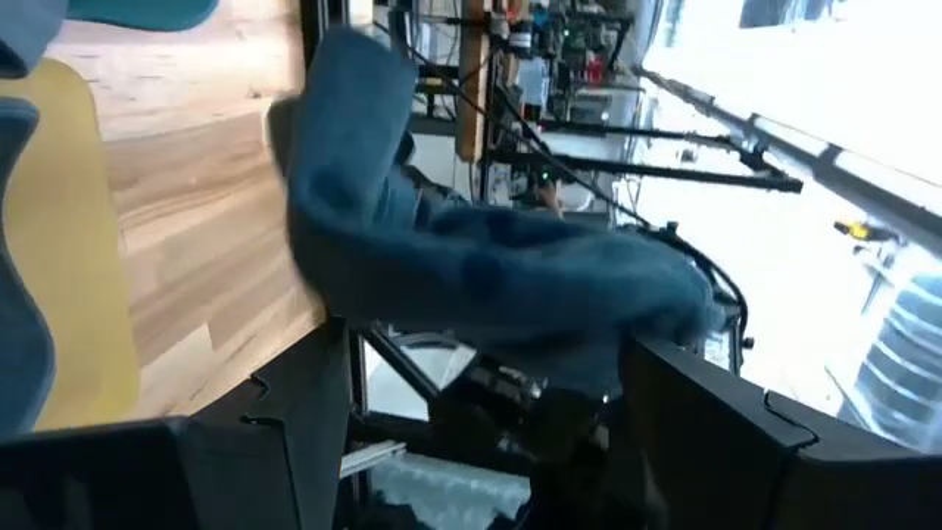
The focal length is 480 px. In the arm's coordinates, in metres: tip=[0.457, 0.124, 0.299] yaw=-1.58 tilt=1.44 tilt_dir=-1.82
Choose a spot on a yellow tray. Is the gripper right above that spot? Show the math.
Yellow tray: at (61, 220)
Spot straight below the gripper: (518, 352)
Error right in the picture ≈ 0.109 m, ignoring height (the point only appears left of the landing spot because of the viewpoint)
Error up in the picture ≈ -0.040 m, ignoring height (the point only appears above the landing spot because of the viewpoint)
Picture right, in the arm's axes = (cos(yaw), sin(yaw)) = (cos(-1.58), sin(-1.58)) = (-0.009, -1.000)
Picture up, in the arm's axes = (-sin(yaw), cos(yaw)) = (1.000, -0.009)
Move = error right × picture right + error up × picture up = 0.109 × (-0.009, -1.000) + (-0.040) × (1.000, -0.009) = (-0.041, -0.109) m
Target = tip + move = (0.457, 0.124) + (-0.041, -0.109) = (0.416, 0.015) m
Distance to move = √((-0.041)² + (-0.109)²) = 0.116 m
Lined up (within 0.02 m)? 0.116 ≥ 0.02, so no
